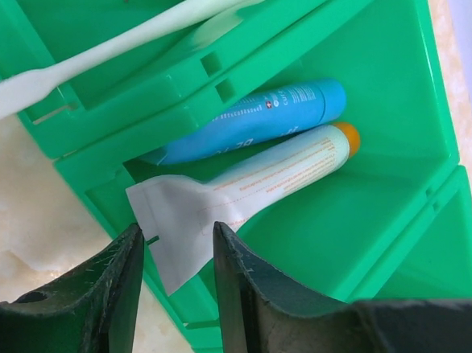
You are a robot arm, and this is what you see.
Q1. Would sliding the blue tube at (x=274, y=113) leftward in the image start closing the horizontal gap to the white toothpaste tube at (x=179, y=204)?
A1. yes

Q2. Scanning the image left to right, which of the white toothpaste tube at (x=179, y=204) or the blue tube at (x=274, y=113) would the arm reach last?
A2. the blue tube

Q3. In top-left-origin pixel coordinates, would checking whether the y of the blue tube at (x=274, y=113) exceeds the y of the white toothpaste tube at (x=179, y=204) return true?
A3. no

